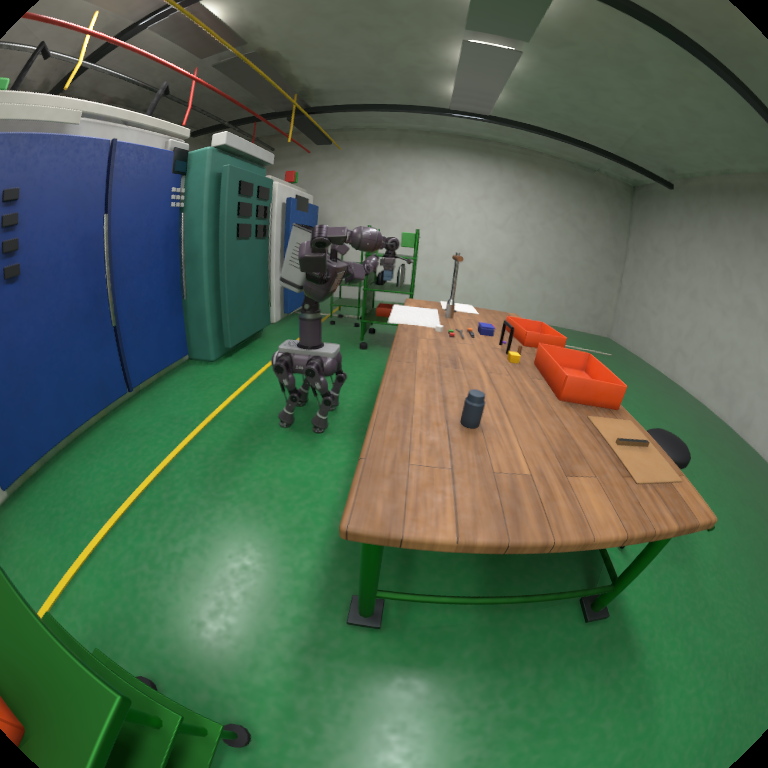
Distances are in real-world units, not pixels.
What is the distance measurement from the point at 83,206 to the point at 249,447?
233.1cm

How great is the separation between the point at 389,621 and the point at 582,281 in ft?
26.088

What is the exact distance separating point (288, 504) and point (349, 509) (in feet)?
3.602

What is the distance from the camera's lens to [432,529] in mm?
624

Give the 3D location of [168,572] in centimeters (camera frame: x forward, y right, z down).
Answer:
(103.2, -102.1, 89.3)

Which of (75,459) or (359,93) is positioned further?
(359,93)

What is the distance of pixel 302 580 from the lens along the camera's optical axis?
1172mm

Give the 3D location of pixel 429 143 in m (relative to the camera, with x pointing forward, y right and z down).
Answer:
(5.432, 1.012, -5.352)

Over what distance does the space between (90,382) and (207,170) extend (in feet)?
7.585

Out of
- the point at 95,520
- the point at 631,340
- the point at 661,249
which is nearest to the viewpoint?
the point at 95,520

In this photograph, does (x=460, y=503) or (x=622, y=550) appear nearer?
(x=460, y=503)

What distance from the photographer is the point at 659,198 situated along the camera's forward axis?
4.084m

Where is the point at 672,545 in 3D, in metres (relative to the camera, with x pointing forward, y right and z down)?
(1.209, 1.895, 1.061)

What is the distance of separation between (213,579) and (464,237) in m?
7.173

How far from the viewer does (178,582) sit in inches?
39.52

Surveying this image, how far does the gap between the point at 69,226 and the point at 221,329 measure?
2.153m

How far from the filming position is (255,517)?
1.464 metres

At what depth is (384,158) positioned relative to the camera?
224.44 inches

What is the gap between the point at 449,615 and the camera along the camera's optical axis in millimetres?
1058

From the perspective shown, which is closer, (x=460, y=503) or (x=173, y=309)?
(x=460, y=503)

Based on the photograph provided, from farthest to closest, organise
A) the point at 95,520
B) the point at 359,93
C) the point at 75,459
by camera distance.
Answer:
the point at 359,93, the point at 75,459, the point at 95,520

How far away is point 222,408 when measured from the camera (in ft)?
7.772

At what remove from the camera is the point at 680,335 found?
4.040 meters
